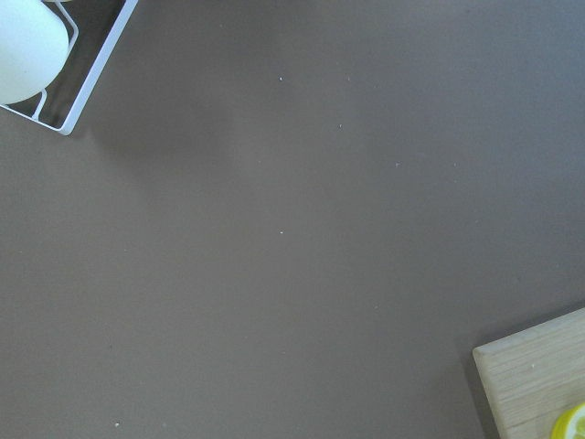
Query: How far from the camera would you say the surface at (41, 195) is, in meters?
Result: About 0.360 meters.
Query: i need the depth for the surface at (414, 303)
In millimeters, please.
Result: About 367 millimeters.
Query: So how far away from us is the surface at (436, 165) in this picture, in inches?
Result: About 14.9 inches.
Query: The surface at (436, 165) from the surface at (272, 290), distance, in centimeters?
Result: About 18.1 centimeters.
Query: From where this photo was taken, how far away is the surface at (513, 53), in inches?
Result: About 15.3 inches.
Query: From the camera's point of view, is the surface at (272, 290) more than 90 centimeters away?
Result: No.
